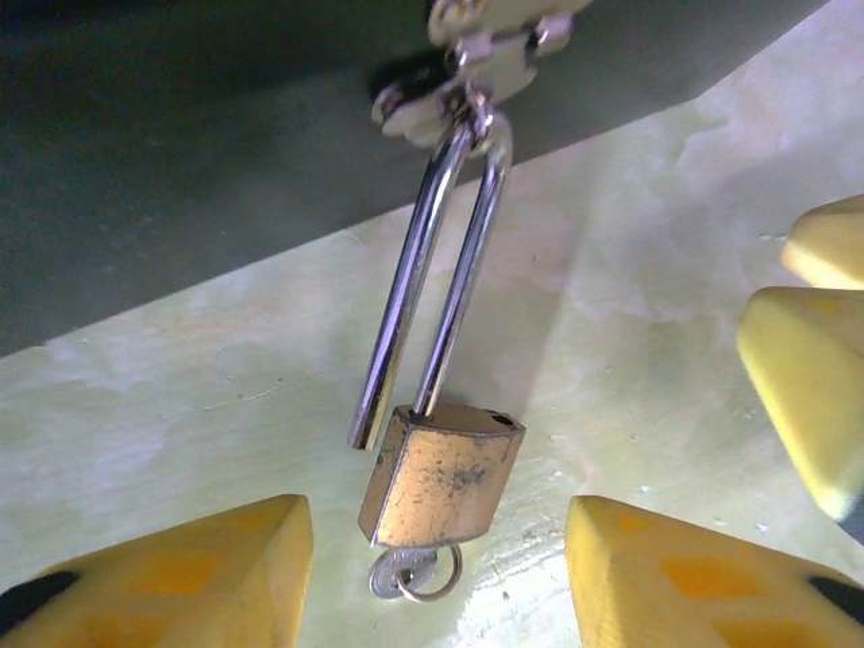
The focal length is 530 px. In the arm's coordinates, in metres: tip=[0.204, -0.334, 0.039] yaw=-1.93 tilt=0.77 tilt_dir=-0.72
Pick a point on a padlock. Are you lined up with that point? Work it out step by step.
Padlock: at (439, 473)
Going straight down, the gripper lands at: (432, 487)
Error right in the picture ≈ 0.001 m
Error up in the picture ≈ 0.003 m
Picture right, in the arm's axes = (cos(yaw), sin(yaw)) = (cos(-1.93), sin(-1.93)) = (-0.352, -0.936)
Picture up, in the arm's axes = (-sin(yaw), cos(yaw)) = (0.936, -0.352)
Move = error right · picture right + error up · picture up = 0.001 · (-0.352, -0.936) + 0.003 · (0.936, -0.352) = (0.002, -0.002) m
Goal = tip + move = (0.204, -0.334) + (0.002, -0.002) = (0.206, -0.336) m
Length of the move = √(0.002² + (-0.002)²) = 0.003 m
Lined up (within 0.02 m)? 0.003 < 0.02, so yes
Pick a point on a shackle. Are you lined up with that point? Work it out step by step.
Shackle: at (417, 247)
Going straight down, the gripper lands at: (432, 487)
Error right in the picture ≈ -0.009 m
Error up in the picture ≈ 0.039 m
Picture right, in the arm's axes = (cos(yaw), sin(yaw)) = (cos(-1.93), sin(-1.93)) = (-0.352, -0.936)
Picture up, in the arm's axes = (-sin(yaw), cos(yaw)) = (0.936, -0.352)
Move = error right · picture right + error up · picture up = -0.009 · (-0.352, -0.936) + 0.039 · (0.936, -0.352) = (0.040, -0.005) m
Goal = tip + move = (0.204, -0.334) + (0.040, -0.005) = (0.244, -0.339) m
Length of the move = √(0.040² + (-0.005)²) = 0.040 m
Lined up (within 0.02 m)? 0.040 ≥ 0.02, so no
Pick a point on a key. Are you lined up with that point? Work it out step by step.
Key: at (412, 577)
Going straight down, the gripper lands at: (432, 487)
Error right in the picture ≈ 0.003 m
Error up in the picture ≈ -0.021 m
Picture right, in the arm's axes = (cos(yaw), sin(yaw)) = (cos(-1.93), sin(-1.93)) = (-0.352, -0.936)
Picture up, in the arm's axes = (-sin(yaw), cos(yaw)) = (0.936, -0.352)
Move = error right · picture right + error up · picture up = 0.003 · (-0.352, -0.936) + (-0.021) · (0.936, -0.352) = (-0.021, 0.005) m
Goal = tip + move = (0.204, -0.334) + (-0.021, 0.005) = (0.183, -0.329) m
Length of the move = √((-0.021)² + 0.005²) = 0.022 m
Lined up (within 0.02 m)? 0.022 ≥ 0.02, so no
